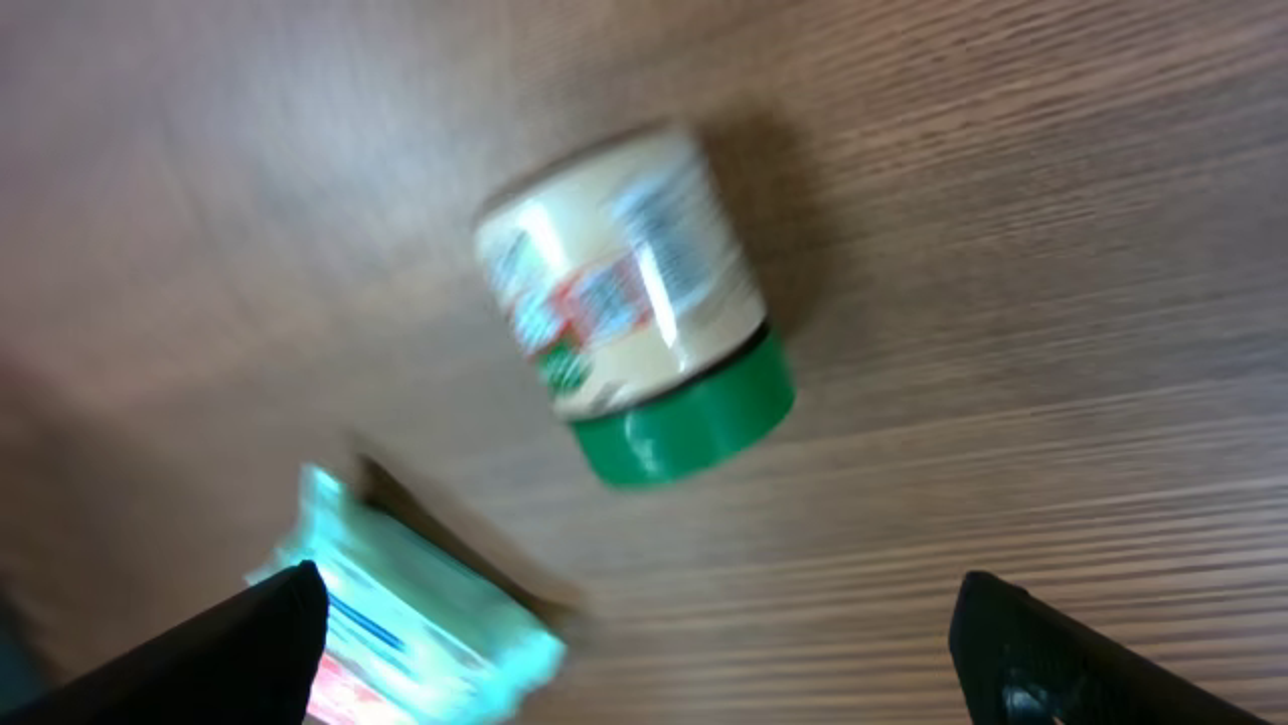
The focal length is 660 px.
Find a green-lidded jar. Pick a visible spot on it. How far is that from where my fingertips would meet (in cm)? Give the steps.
Where the fingertips would meet: pixel (636, 600), depth ≈ 9.5 cm
Green-lidded jar: pixel (610, 254), depth ≈ 15.5 cm
Forward = object depth - fingertip depth = 15.5 - 9.5 = 6.0 cm
Right of the fingertips ≈ -0.6 cm
Down from the fingertips ≈ -6.0 cm
Total distance = sqrt(forward^2 + right^2 + down^2) = sqrt(6.0^2 + (-0.6)^2 + (-6.0)^2) = 8.5 cm
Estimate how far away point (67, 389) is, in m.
0.316
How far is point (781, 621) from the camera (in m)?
0.256
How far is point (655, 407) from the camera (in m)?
0.163
